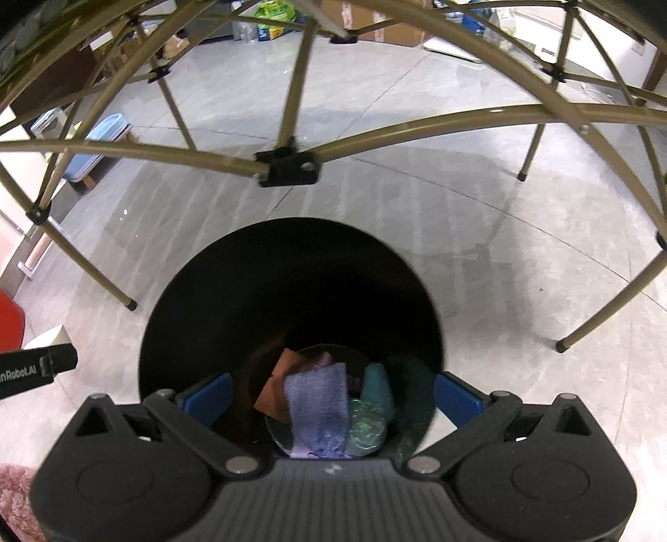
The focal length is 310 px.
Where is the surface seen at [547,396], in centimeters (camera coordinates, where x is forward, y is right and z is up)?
(40.5, 35.0, -15.6)

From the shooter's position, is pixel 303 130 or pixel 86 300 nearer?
pixel 86 300

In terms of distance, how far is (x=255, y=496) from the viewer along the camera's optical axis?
46mm

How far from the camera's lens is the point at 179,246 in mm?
604

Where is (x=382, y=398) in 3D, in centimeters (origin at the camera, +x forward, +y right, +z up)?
(36.8, 5.9, -12.0)

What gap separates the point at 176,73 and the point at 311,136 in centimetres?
132.5

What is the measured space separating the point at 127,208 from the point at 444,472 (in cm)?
92.8

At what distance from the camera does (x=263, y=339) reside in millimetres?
390

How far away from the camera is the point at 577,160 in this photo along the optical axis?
0.65 metres

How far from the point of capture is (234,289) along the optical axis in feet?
0.93

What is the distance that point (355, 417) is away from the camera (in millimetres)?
333

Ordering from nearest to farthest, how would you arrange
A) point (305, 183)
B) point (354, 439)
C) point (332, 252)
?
point (305, 183)
point (332, 252)
point (354, 439)

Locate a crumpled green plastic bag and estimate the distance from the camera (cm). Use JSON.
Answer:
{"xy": [370, 412], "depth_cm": 34.8}

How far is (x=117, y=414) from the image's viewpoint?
0.07 m

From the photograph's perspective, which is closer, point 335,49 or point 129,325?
point 129,325

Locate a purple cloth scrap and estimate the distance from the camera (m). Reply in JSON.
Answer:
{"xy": [319, 410], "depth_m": 0.321}

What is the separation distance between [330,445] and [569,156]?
3.239 ft

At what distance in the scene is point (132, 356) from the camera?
50.1 centimetres

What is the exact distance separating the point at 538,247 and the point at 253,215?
0.60 meters
